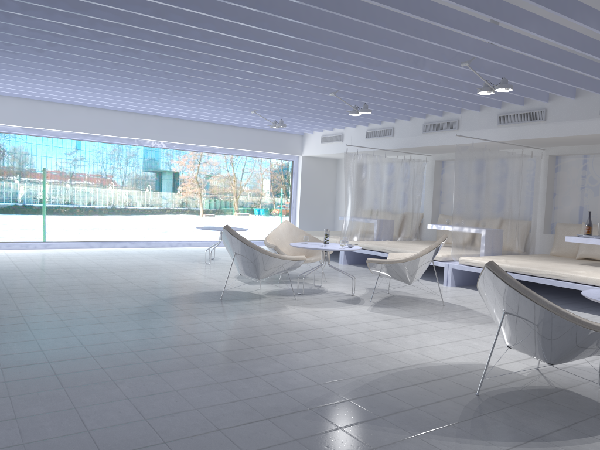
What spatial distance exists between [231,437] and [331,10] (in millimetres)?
3032

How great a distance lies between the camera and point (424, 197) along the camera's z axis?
980 cm

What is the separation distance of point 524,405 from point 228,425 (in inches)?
62.6

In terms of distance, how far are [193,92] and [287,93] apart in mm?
1393

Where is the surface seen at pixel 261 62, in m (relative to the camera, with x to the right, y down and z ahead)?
(-0.41, -1.73, 5.54)

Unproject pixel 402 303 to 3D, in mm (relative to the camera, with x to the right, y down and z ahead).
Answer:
(1083, 830, 5473)

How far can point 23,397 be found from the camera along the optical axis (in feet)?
8.48

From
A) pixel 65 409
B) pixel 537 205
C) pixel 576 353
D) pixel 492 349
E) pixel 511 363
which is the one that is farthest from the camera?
pixel 537 205

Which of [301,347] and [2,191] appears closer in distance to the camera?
[301,347]

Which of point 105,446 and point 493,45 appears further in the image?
point 493,45

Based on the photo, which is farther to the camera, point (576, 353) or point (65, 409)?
point (576, 353)

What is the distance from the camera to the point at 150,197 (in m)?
11.4

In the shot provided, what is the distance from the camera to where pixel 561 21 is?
5.55 m

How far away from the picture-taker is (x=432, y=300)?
575 cm

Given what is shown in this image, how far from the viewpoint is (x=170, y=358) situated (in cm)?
330

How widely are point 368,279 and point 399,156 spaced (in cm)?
401

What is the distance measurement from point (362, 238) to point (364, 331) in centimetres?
473

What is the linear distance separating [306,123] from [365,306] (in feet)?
17.2

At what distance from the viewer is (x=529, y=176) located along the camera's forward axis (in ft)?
25.3

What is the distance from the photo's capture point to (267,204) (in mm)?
13073

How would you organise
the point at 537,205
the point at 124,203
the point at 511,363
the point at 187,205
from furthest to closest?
the point at 187,205, the point at 124,203, the point at 537,205, the point at 511,363

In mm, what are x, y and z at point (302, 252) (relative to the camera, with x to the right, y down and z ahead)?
(35, 374, 6986)

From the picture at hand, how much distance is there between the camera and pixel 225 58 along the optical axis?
568 cm
